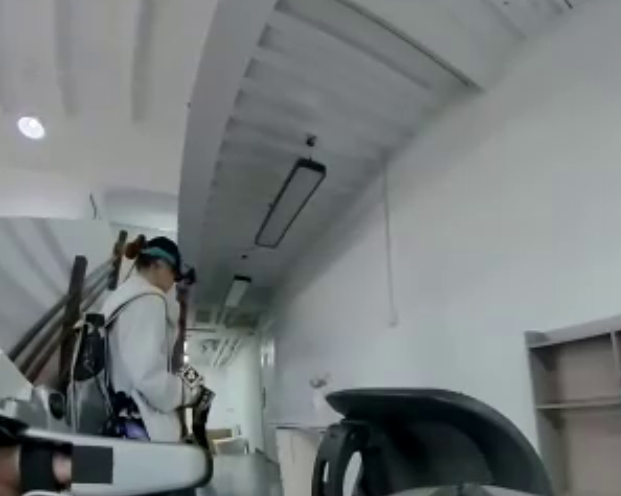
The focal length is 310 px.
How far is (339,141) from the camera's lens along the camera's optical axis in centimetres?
232.8

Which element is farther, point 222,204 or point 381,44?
point 222,204

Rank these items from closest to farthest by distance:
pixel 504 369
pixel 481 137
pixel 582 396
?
1. pixel 582 396
2. pixel 504 369
3. pixel 481 137

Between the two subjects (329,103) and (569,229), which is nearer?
(569,229)

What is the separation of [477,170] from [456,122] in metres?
0.431

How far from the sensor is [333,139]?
7.601 feet

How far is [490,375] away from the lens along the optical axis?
1064 millimetres

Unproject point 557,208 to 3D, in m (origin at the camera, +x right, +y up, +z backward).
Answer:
(0.879, 0.204, -0.961)

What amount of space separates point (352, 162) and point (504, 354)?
6.104 ft

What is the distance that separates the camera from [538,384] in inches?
30.59

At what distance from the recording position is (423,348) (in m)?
1.514

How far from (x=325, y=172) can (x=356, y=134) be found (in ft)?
1.273

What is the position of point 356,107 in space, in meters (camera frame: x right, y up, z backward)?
(0.238, 0.886, -2.053)

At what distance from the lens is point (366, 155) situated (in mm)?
2411

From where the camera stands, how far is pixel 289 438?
189.0 cm

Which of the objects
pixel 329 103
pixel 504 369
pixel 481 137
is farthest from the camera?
pixel 329 103

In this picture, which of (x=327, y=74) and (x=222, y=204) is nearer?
(x=327, y=74)

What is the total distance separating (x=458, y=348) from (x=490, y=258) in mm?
443

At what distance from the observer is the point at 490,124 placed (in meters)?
1.437

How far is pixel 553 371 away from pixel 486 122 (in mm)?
1282

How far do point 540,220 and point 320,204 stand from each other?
2137 millimetres

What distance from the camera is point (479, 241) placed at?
4.299ft

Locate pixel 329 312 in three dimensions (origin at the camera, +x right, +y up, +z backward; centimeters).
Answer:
(14.4, -54.5, -276.9)
